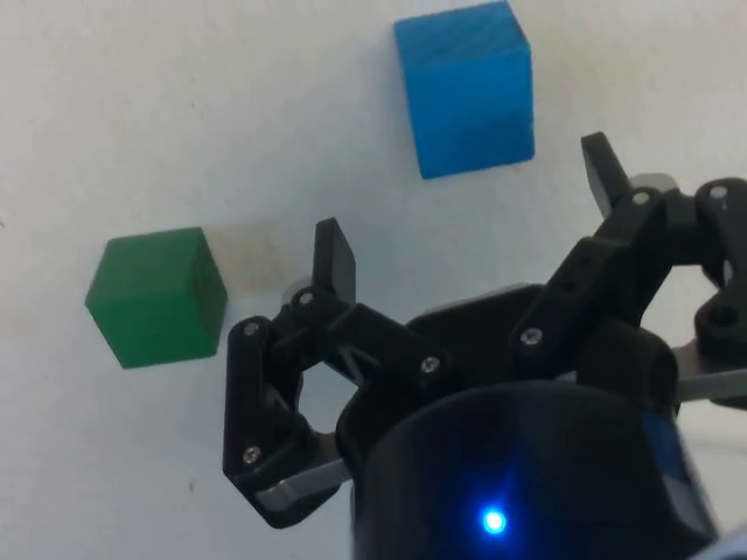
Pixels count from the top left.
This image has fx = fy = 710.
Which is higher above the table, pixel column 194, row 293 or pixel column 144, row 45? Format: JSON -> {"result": "pixel column 194, row 293"}
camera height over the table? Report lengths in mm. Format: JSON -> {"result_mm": 307}
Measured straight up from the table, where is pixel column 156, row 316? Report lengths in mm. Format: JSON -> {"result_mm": 50}
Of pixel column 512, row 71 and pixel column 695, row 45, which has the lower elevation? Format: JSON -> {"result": "pixel column 695, row 45"}
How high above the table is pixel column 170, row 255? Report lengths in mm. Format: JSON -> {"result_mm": 21}
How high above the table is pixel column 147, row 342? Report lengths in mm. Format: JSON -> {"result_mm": 50}
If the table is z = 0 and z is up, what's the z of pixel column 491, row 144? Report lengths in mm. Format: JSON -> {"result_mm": 51}
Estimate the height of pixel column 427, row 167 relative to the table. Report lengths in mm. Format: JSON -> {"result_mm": 50}
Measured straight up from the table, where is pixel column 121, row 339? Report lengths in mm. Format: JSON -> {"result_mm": 50}
